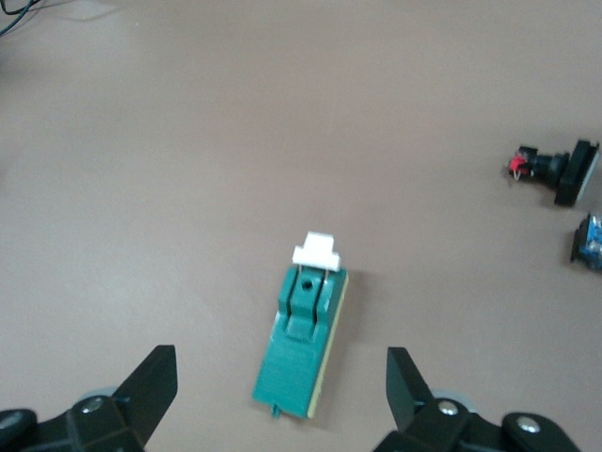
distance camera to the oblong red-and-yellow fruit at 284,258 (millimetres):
Oblong red-and-yellow fruit not found.
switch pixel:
303,335
